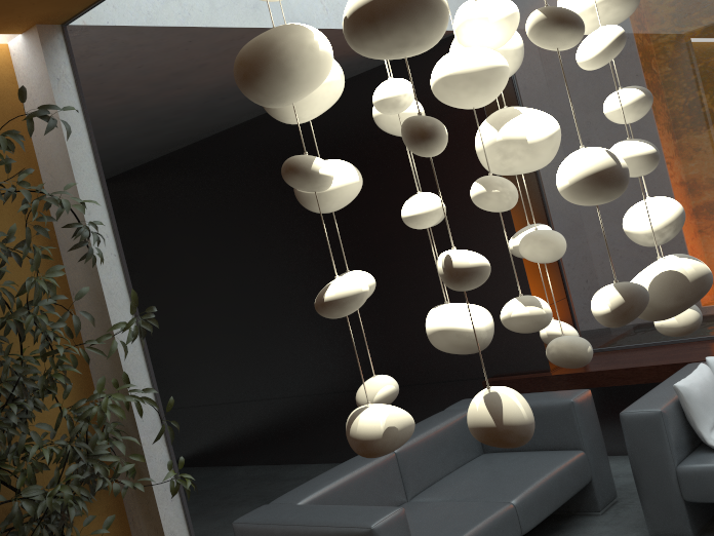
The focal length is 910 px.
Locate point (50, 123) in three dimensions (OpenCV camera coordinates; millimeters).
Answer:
(-1188, -560, 3527)

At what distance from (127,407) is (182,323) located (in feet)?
16.9

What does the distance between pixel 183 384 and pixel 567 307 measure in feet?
13.5

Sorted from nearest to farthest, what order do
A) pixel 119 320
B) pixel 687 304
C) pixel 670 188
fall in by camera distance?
pixel 687 304 → pixel 119 320 → pixel 670 188

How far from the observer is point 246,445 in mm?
8511

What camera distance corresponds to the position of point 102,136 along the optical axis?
672cm

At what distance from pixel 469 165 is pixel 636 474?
258 centimetres

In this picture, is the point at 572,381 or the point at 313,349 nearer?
the point at 572,381

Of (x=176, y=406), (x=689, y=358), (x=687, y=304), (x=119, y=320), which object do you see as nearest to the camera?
(x=687, y=304)

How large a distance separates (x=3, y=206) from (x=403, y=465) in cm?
244

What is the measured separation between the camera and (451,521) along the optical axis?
4.36 metres

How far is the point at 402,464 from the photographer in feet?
16.1

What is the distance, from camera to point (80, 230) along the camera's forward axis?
11.9ft

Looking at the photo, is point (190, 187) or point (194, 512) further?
point (190, 187)

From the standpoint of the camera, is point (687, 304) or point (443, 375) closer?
point (687, 304)

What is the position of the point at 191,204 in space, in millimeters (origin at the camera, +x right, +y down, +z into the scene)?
(-1524, -582, 8374)

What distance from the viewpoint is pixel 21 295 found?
3554mm

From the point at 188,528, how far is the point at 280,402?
4.15 meters

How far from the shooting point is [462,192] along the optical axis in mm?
6400

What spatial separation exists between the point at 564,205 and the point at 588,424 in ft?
6.26

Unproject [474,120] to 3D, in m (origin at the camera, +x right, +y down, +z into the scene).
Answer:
(0.81, -1.01, 6.22)

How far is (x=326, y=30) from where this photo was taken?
5.16 m

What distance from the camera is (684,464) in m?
4.35
